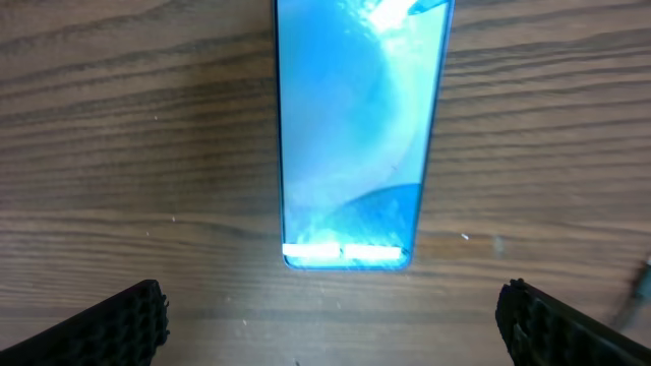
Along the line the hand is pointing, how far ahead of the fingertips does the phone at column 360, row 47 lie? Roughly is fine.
Approx. 9 centimetres.
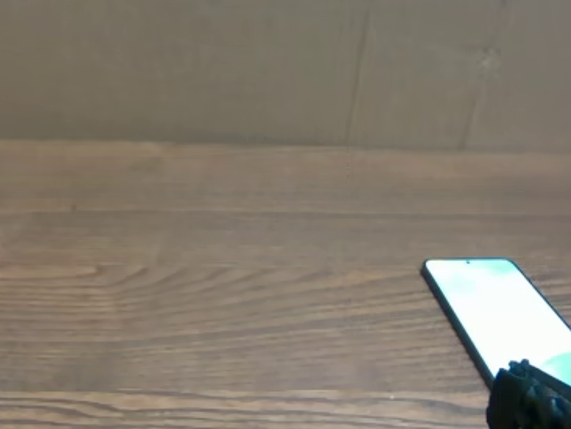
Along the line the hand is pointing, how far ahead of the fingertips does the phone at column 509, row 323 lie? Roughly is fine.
Approx. 20 centimetres.
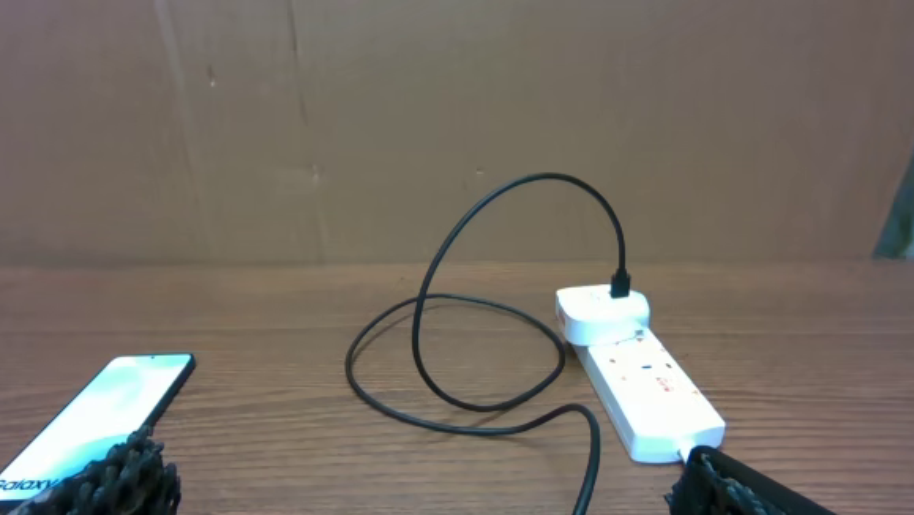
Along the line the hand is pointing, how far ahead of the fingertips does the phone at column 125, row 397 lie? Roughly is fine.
Approx. 25 centimetres.
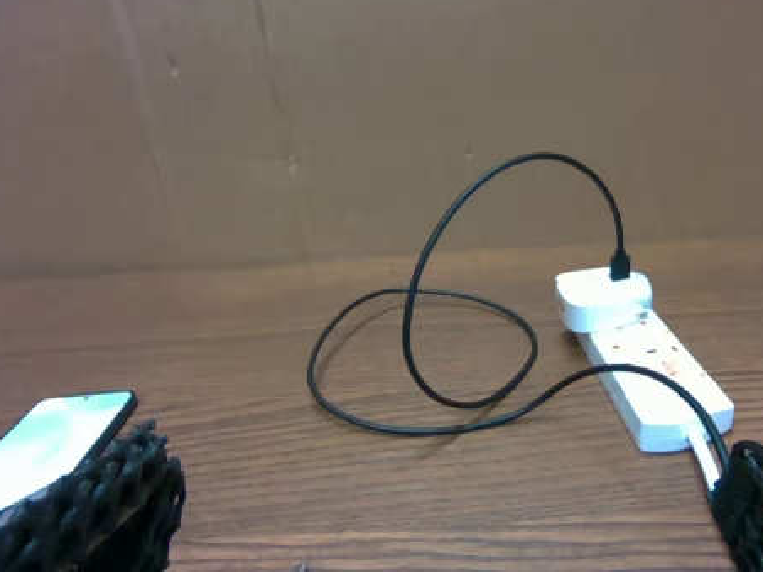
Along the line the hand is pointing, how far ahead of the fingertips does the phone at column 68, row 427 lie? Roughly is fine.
Approx. 23 centimetres.
